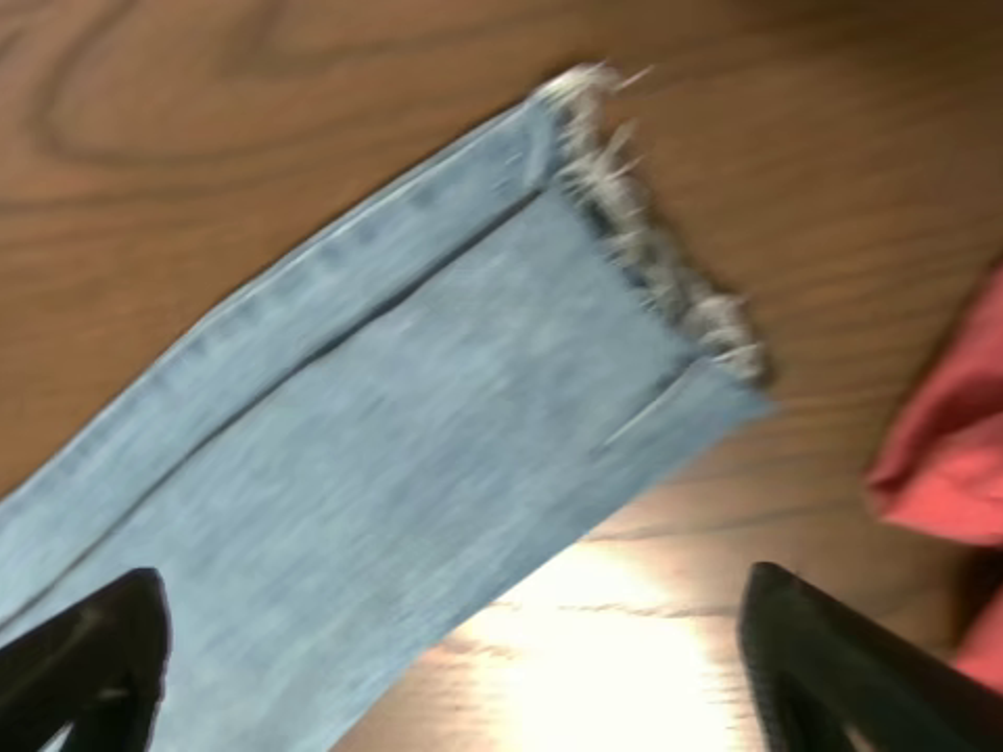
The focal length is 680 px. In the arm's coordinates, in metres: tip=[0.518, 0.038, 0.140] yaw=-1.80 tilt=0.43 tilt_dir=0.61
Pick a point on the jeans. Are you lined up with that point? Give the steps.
Jeans: pixel (481, 362)
Where the gripper would land: (589, 414)
Error right in the image ≈ -0.039 m
Error up in the image ≈ 0.017 m
Image right, in the arm's axes = (cos(yaw), sin(yaw)) = (cos(-1.80), sin(-1.80)) = (-0.227, -0.974)
Image up, in the arm's axes = (-sin(yaw), cos(yaw)) = (0.974, -0.227)
Move = error right × image right + error up × image up = -0.039 × (-0.227, -0.974) + 0.017 × (0.974, -0.227) = (0.025, 0.034) m
New position = tip + move = (0.518, 0.038) + (0.025, 0.034) = (0.543, 0.072) m
Distance to move = √(0.025² + 0.034²) = 0.042 m
Lined up (within 0.02 m)? 0.042 ≥ 0.02, so no
